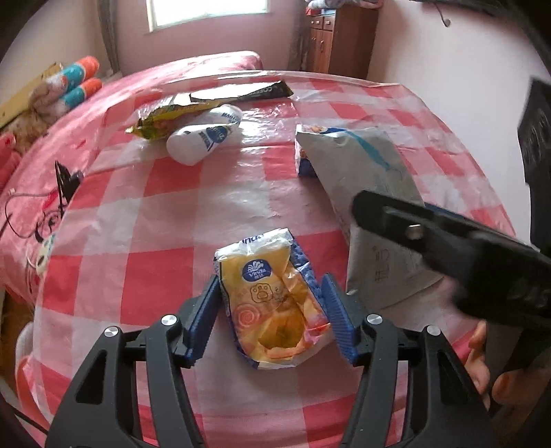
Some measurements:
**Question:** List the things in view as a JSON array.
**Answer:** ["table with a red and white checked cloth", "small yellow, blue and white packet", "silver-grey packet", "white cylindrical item", "shiny green and yellow wrapper", "black gripper fingers", "person's hand", "dark cable", "wooden furniture with drawers"]

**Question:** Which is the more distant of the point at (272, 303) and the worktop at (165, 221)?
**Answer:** The worktop

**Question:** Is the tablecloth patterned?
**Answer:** Yes, it has a checked pattern.

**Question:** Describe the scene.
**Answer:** A table covered with a red and white checked cloth holds several packets and a white cylindrical item. Black gripper fingers reach in from the bottom, close to a small yellow, blue and white packet. A hand is visible at the right edge, and wooden furniture stands in the background.

